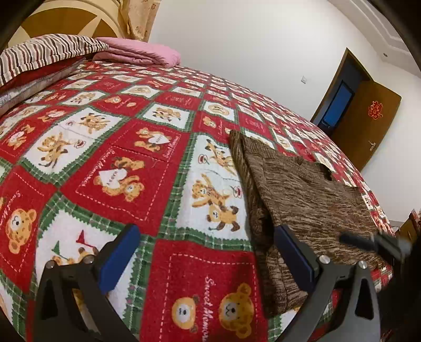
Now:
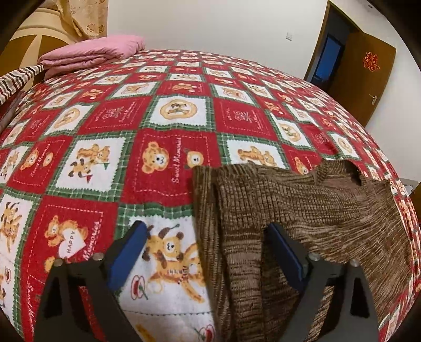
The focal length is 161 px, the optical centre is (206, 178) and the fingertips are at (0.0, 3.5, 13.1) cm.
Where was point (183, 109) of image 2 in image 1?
[221, 110]
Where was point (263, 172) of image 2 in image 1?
[265, 145]
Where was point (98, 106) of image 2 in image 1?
[164, 92]
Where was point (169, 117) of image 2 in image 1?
[214, 111]
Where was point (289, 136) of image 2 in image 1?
[282, 143]
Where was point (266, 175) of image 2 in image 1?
[267, 146]
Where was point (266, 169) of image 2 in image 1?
[266, 145]
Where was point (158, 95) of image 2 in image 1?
[205, 99]
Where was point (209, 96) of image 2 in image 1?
[235, 109]
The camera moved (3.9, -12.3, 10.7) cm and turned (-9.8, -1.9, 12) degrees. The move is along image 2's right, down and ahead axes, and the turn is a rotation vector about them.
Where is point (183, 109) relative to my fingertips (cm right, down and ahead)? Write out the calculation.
Same point in image 1: (221, 110)
Lens distortion: too large to triangulate
Estimated depth ~ 21.6 cm
Right of the camera ~ -3.3 cm
Down from the camera ~ -9.9 cm
From the fingertips = (right, down, depth) - fingertips = (-3.3, -9.9, 21.6) - (0.0, 3.5, 13.1) = (-3.3, -13.4, 8.5) cm
Between the fingers? no
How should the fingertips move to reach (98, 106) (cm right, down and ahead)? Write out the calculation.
Same point in image 1: (164, 92)
Lens distortion: too large to triangulate
Estimated depth ~ 19.9 cm
Right of the camera ~ -17.5 cm
Down from the camera ~ -11.7 cm
From the fingertips = (right, down, depth) - fingertips = (-17.5, -11.7, 19.9) - (0.0, 3.5, 13.1) = (-17.5, -15.2, 6.8) cm
Between the fingers? no
